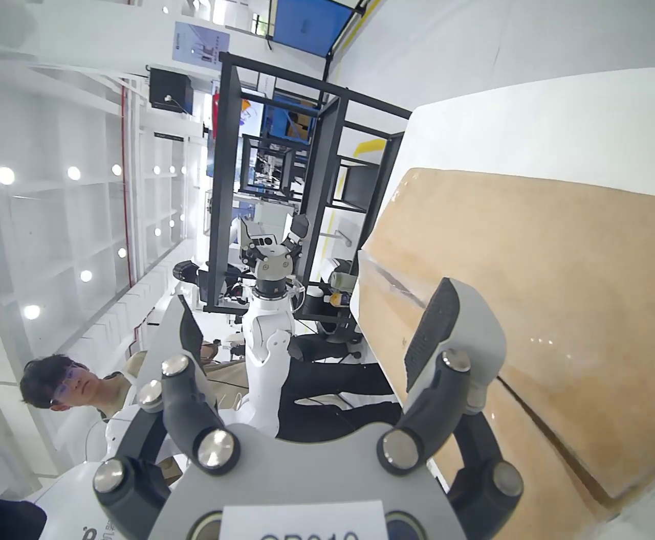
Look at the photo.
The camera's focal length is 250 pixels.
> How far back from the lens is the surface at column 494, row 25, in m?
1.038m
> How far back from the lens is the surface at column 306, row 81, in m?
0.632m
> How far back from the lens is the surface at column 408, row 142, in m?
0.595m
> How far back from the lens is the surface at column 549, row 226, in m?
0.139m
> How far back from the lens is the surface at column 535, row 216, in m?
0.148m
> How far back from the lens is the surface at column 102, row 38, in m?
2.357m
